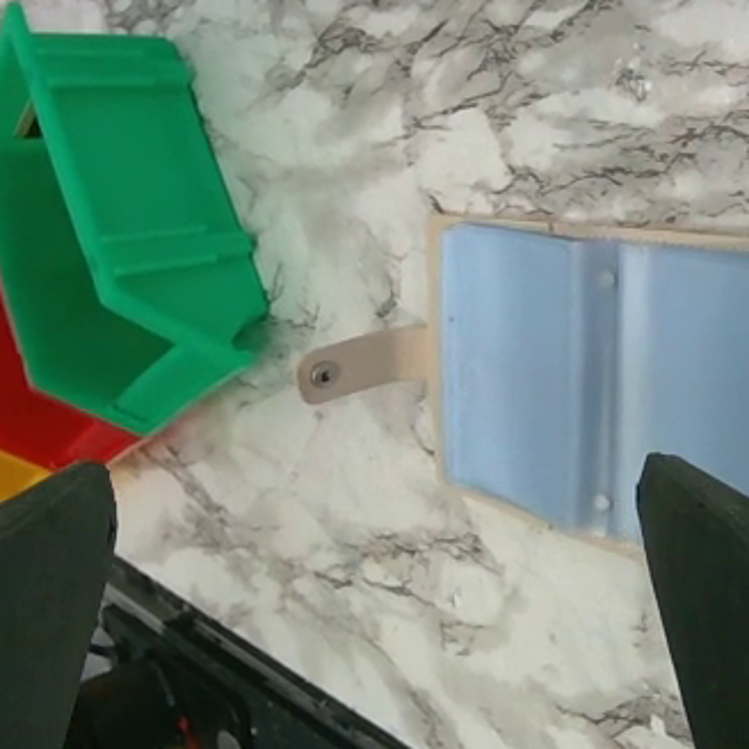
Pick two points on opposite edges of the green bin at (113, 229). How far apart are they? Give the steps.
Real size ≈ 18.3 cm
Edges: (54, 34), (173, 416)
Size in pixels = √((173 - 54)² + (416 - 34)²) = 400 px
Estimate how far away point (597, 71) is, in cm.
26.0
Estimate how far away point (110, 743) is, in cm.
55.6
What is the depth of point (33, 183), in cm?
47.7
